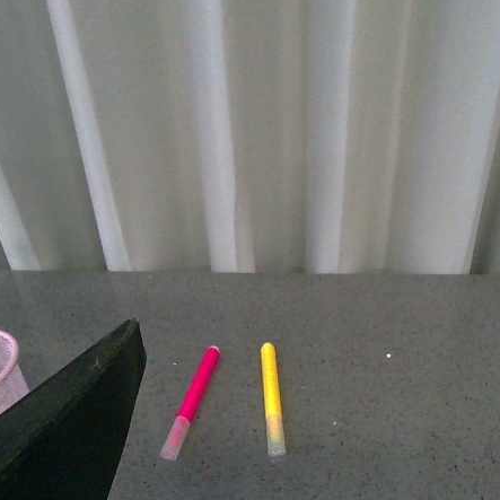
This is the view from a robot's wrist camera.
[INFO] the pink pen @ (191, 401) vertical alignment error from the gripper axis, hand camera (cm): down: 28.7
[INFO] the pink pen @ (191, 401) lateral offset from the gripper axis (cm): left: 9.8
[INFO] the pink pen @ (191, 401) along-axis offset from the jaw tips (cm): 21.8
